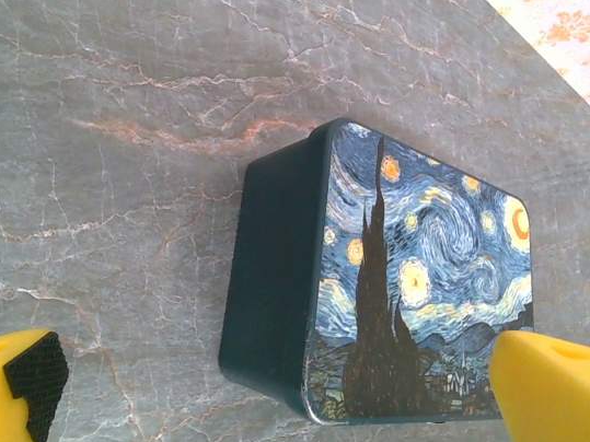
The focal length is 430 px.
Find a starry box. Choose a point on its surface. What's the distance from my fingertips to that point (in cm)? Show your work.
Where the fingertips would meet: at (275, 350), depth: about 9.4 cm
Starry box: at (381, 262), depth: about 19.3 cm
Forward = object depth - fingertip depth = 19.3 - 9.4 = 9.9 cm
Right of the fingertips: about 4.9 cm
Down from the fingertips: about -0.3 cm
Total distance = sqrt(forward^2 + right^2 + down^2) = sqrt(9.9^2 + 4.9^2 + (-0.3)^2) = 11.1 cm
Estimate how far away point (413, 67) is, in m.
0.36
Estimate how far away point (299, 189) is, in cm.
19.6
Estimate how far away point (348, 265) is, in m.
0.18
